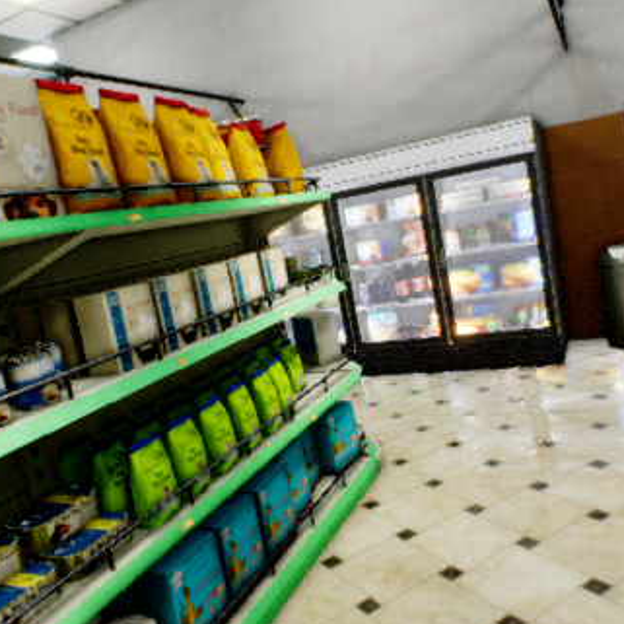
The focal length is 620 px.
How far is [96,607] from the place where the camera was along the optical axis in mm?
1934

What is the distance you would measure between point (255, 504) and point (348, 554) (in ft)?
2.21

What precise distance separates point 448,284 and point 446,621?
3.94 m

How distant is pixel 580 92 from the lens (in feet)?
20.3

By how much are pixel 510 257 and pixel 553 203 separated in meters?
0.79

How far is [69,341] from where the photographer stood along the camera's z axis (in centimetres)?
232

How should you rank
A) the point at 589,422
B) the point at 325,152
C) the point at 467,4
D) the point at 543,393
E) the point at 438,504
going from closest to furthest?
the point at 438,504, the point at 589,422, the point at 543,393, the point at 467,4, the point at 325,152

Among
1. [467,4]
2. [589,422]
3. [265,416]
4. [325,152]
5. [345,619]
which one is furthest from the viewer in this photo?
[325,152]

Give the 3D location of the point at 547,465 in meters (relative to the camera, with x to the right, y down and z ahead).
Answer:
(1.46, 0.95, 3.95)

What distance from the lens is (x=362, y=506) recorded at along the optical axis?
384 cm

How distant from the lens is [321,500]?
3673 mm

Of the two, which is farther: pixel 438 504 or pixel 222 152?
pixel 438 504

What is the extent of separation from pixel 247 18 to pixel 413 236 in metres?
3.39

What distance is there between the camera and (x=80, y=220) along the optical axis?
79.7 inches

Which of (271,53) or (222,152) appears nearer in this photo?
(222,152)

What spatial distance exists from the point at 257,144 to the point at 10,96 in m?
2.39

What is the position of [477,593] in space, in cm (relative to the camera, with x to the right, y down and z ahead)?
(73, 126, 283)

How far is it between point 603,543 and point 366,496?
1395 millimetres

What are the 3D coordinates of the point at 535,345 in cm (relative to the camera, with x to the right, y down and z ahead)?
(212, 31, 601)

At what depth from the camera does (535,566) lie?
9.69 feet

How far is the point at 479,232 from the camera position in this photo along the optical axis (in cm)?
612

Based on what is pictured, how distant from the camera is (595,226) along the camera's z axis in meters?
6.40

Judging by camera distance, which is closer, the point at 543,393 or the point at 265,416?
the point at 265,416
